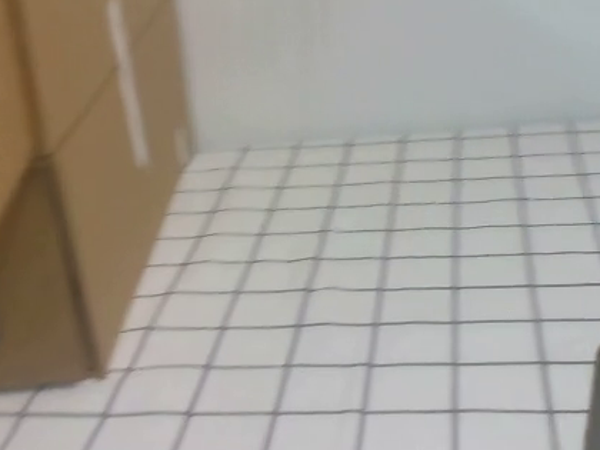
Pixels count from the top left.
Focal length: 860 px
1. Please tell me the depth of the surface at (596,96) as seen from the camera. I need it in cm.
The camera sees the surface at (596,96) at a depth of 73.9 centimeters.
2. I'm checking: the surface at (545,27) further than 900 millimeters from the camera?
nope
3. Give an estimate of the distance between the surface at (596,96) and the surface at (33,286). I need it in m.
A string stretched from the surface at (596,96) to the surface at (33,286) would measure 0.501 meters.
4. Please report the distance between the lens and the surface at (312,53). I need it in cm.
Relative to the camera, the surface at (312,53) sits at a depth of 74.2 centimeters.
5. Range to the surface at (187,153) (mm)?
The depth of the surface at (187,153) is 762 millimeters.
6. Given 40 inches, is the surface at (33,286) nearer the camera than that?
yep
